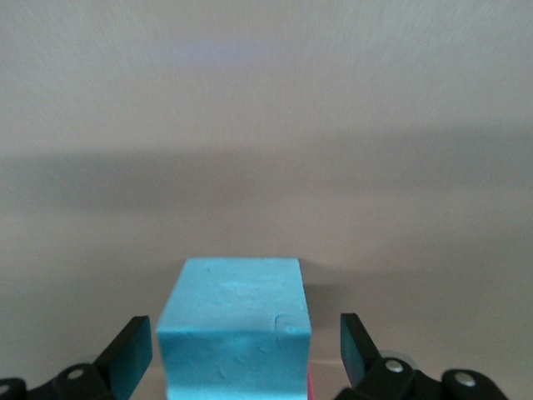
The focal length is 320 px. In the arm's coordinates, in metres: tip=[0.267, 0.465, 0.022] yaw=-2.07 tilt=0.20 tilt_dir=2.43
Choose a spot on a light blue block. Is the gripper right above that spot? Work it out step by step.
Light blue block: at (234, 332)
Going straight down, the gripper lands at: (247, 318)
Gap right in the image ≈ -0.002 m
Gap up in the image ≈ 0.017 m (measured in the arm's xy plane; from this camera angle, the point appears below the landing spot)
Image right, in the arm's axes = (cos(yaw), sin(yaw)) = (cos(-2.07), sin(-2.07)) = (-0.479, -0.878)
Image up, in the arm's axes = (-sin(yaw), cos(yaw)) = (0.878, -0.479)
Move = gap right * image right + gap up * image up = -0.002 * (-0.479, -0.878) + 0.017 * (0.878, -0.479) = (0.016, -0.006) m
Target = tip + move = (0.267, 0.465) + (0.016, -0.006) = (0.283, 0.459) m
Length of the move = sqrt(0.016^2 + (-0.006)^2) = 0.017 m
Lined up (within 0.02 m)? 0.017 < 0.02, so yes
